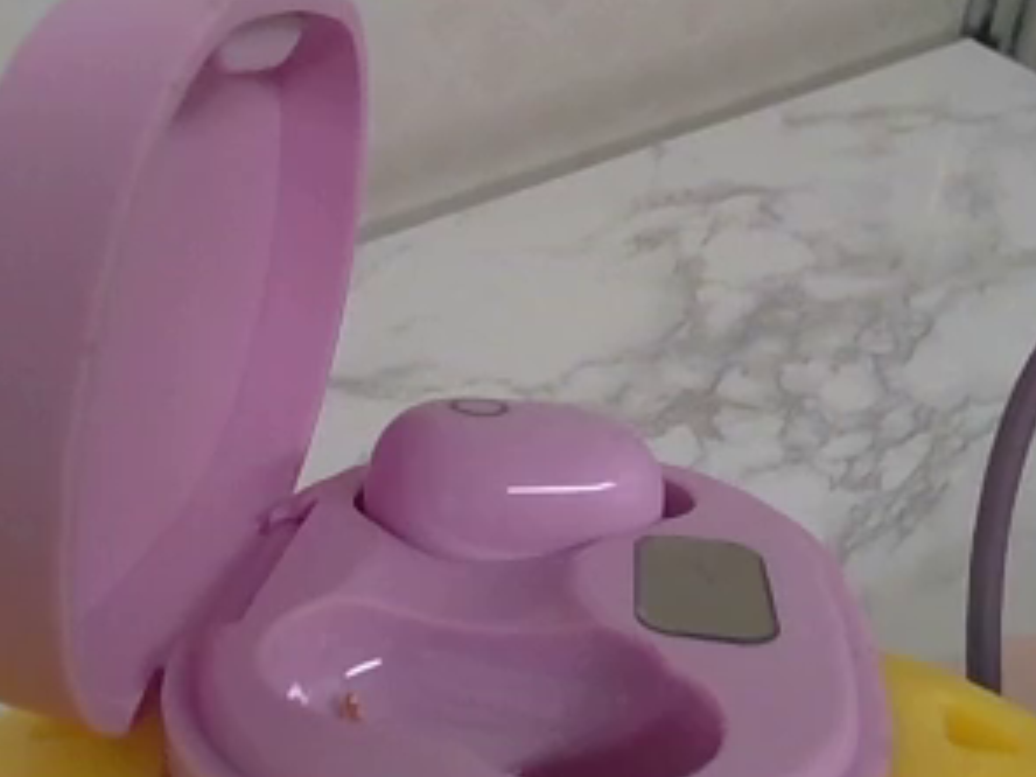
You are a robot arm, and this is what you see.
**Question:** Would pushing the seated earbud at column 470, row 481 away from the lid send it rightward in this image?
**Answer:** Yes

**Question:** Were this image turned on its side counterclockwise, would the lid be shown above or below the seated earbud at column 470, row 481?
**Answer:** Below

**Question:** Sorting items by how far they are from the camera, farthest first, does the lid come after the seated earbud at column 470, row 481?
**Answer:** Yes

